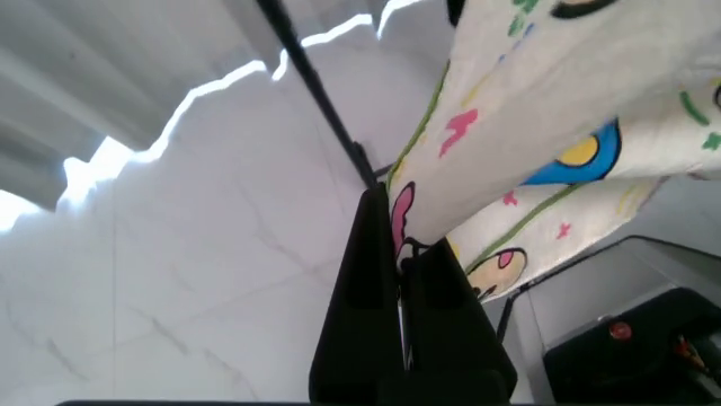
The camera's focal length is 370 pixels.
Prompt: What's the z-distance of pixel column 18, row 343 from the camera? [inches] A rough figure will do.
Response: 46 in

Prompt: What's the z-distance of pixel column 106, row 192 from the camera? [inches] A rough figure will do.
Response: 52 in

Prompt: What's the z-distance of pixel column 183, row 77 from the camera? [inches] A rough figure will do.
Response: 55 in

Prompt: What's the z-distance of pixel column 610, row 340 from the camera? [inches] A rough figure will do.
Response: 23 in

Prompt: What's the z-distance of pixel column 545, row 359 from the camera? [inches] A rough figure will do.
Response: 24 in

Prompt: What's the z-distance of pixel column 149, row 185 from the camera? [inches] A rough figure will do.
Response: 51 in

